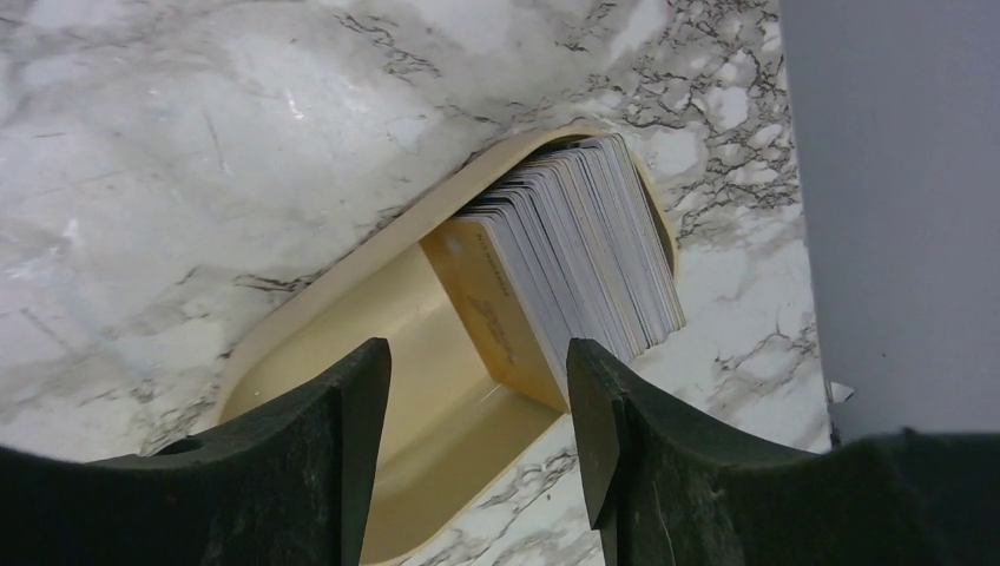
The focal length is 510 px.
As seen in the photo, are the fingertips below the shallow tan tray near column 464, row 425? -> nope
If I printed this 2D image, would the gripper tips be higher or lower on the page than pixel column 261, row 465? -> higher
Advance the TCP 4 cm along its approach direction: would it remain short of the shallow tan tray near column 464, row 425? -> nope
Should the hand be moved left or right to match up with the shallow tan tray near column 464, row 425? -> left
